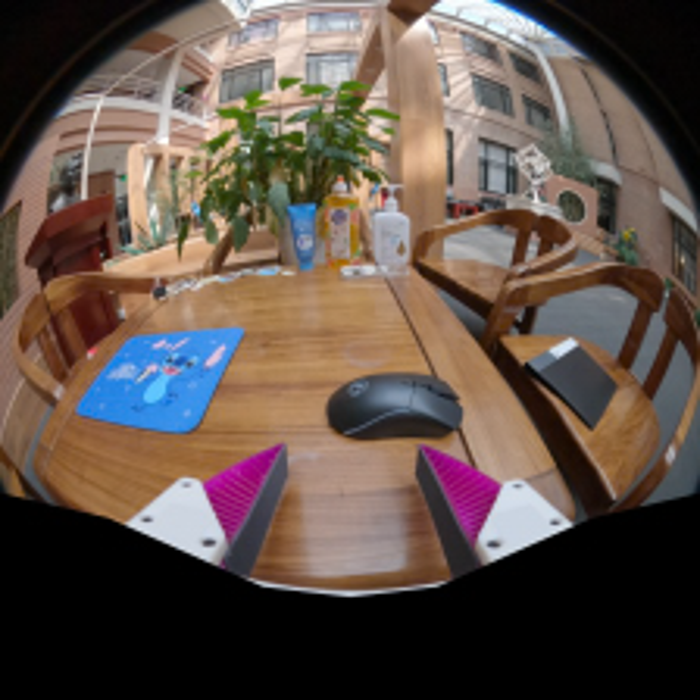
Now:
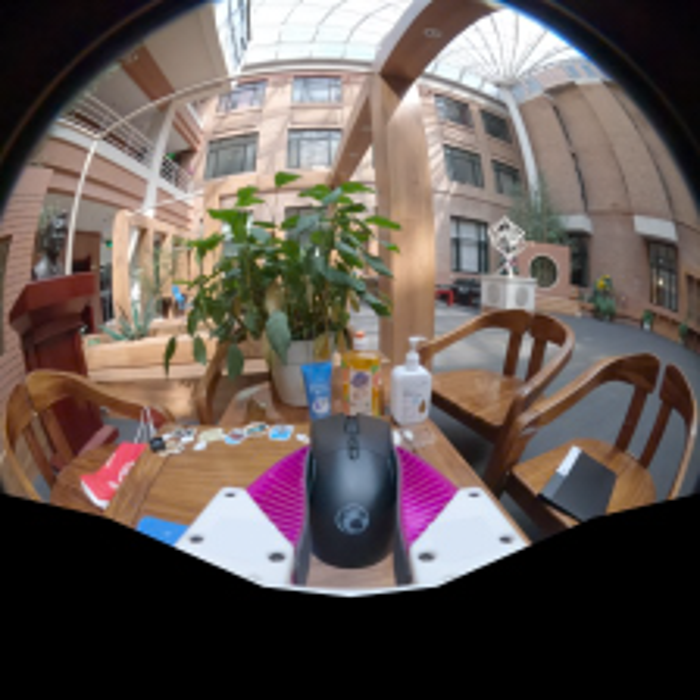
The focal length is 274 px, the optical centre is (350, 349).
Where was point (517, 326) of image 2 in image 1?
[523, 225]
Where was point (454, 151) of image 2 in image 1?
[483, 80]
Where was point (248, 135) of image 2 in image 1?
[263, 62]
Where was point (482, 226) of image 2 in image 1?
[511, 151]
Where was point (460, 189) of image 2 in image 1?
[489, 114]
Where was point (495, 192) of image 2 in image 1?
[525, 123]
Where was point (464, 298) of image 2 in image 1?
hidden
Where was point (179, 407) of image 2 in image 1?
hidden
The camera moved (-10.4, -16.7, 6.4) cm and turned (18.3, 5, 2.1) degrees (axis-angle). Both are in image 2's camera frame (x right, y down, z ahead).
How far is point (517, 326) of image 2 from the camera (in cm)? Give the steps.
Match in image 1: (523, 225)
Lens distortion: too large to triangulate
Depth ≈ 126.8 cm
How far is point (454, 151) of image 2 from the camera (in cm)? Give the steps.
Match in image 1: (483, 80)
Lens distortion: too large to triangulate
Depth ≈ 604.5 cm
